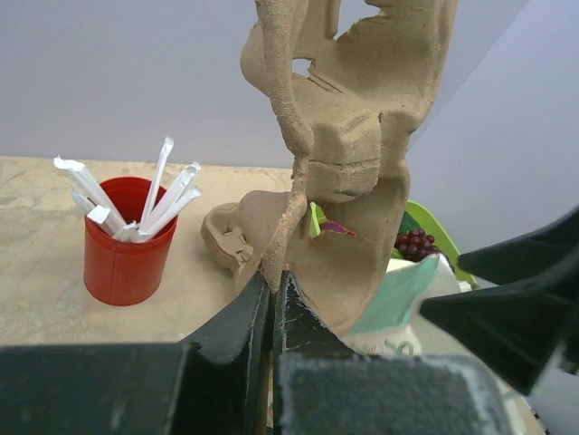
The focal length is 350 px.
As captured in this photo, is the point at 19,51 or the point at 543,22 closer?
the point at 19,51

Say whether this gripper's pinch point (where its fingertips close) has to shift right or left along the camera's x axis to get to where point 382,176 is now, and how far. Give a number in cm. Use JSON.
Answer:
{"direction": "right", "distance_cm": 4.9}

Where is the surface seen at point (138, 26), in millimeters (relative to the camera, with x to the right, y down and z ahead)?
(-225, -278, 501)

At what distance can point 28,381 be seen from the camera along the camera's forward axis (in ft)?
0.101

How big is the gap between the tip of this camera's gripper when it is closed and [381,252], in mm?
72

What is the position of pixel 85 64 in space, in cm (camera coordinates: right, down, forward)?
(-30.9, -22.9, 51.4)

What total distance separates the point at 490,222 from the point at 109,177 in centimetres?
80.4

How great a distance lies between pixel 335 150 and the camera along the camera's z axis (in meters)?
0.123

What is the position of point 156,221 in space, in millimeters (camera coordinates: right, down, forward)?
(-175, 1, 442)

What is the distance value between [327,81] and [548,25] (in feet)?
2.659

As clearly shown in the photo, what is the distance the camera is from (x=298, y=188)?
0.384 feet

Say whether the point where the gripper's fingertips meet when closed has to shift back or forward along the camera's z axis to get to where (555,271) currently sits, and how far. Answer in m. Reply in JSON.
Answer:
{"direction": "forward", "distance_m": 0.046}

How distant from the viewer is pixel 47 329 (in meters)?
0.439

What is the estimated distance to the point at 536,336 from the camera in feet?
0.669

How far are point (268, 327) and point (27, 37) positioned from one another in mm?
575

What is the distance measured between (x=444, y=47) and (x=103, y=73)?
547 millimetres

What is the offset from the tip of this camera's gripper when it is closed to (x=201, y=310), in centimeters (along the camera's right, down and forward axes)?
(-13.6, 11.3, 39.2)

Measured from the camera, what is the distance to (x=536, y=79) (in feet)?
2.357

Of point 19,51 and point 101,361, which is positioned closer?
point 101,361

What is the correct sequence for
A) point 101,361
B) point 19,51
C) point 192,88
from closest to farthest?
point 101,361 → point 19,51 → point 192,88

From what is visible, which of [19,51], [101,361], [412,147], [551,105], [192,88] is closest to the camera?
[101,361]

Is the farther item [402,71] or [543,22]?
[543,22]

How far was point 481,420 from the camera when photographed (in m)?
0.029

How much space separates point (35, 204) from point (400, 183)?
580 millimetres

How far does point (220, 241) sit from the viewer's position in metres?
0.549

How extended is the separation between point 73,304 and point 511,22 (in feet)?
3.214

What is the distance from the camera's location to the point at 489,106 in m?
0.798
